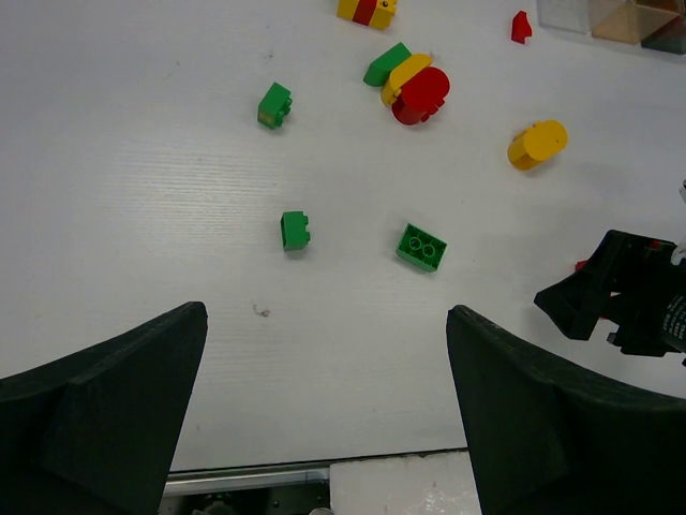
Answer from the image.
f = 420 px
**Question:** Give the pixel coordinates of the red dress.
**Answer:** I can't see the red dress here.

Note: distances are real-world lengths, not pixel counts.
**Question:** What's the as-the-crow-flies distance from the spot at column 341, row 235 to the spot at column 108, row 149?
**Answer:** About 237 millimetres, straight-line.

**Question:** Is there a metal rail in view? True or false?
**Answer:** true

